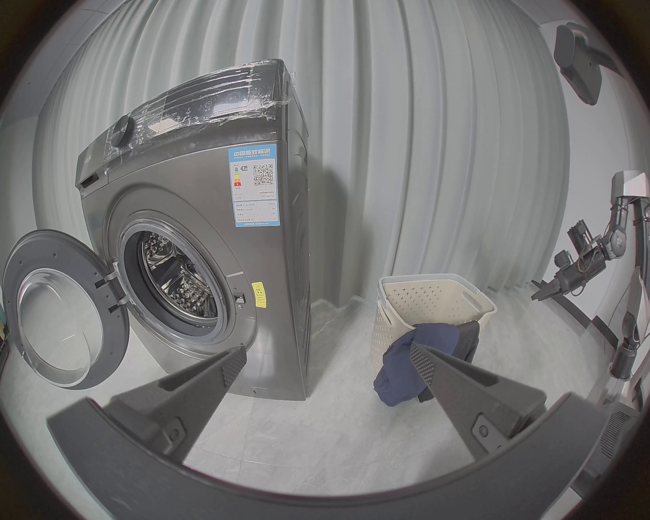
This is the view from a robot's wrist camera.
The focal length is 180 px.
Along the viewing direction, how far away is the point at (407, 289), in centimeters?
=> Roughly 62.7cm from the viewpoint.
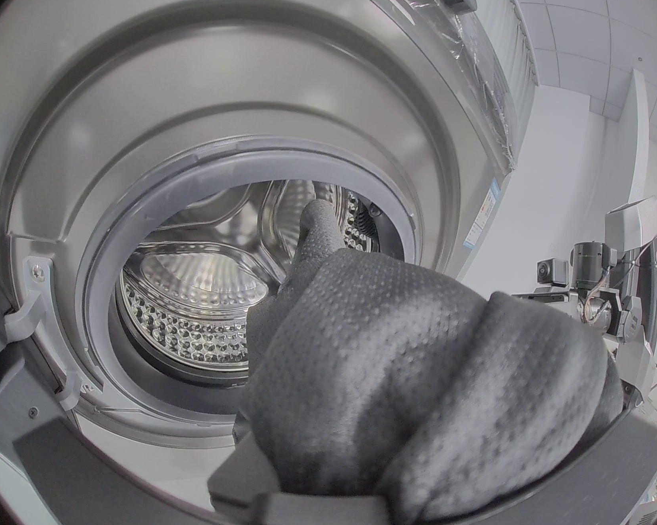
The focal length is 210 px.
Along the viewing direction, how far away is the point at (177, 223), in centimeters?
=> Roughly 32.4cm from the viewpoint.
